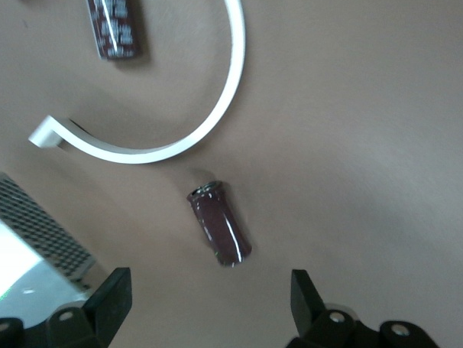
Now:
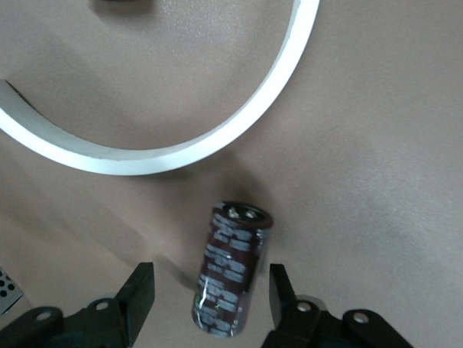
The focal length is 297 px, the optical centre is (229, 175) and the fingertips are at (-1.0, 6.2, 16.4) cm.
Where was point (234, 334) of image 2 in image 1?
[242, 259]
